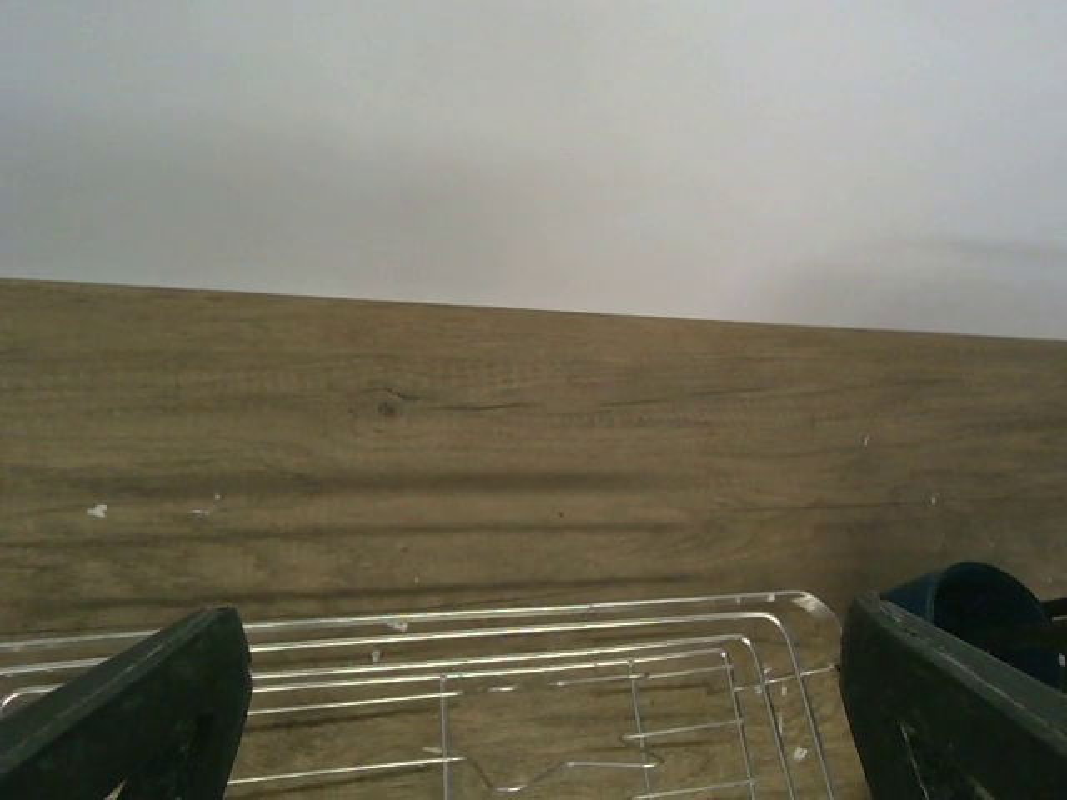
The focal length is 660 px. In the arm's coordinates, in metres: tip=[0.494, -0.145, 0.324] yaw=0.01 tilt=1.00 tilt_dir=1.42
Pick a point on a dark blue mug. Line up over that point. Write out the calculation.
Dark blue mug: at (972, 599)
Spot straight below the gripper: (411, 759)
Gap right in the image ~ 0.337 m
Gap up in the image ~ 0.087 m
Image right, in the arm's axes = (cos(yaw), sin(yaw)) = (cos(0.01), sin(0.01)) = (1.000, 0.010)
Image up, in the arm's axes = (-sin(yaw), cos(yaw)) = (-0.010, 1.000)
Move = gap right * image right + gap up * image up = 0.337 * (1.000, 0.010) + 0.087 * (-0.010, 1.000) = (0.336, 0.090) m
Goal = tip + move = (0.494, -0.145) + (0.336, 0.090) = (0.830, -0.055) m
Length of the move = sqrt(0.336**2 + 0.090**2) = 0.348 m
Lined up before the move (within 0.02 m)? 0.348 >= 0.02, so no
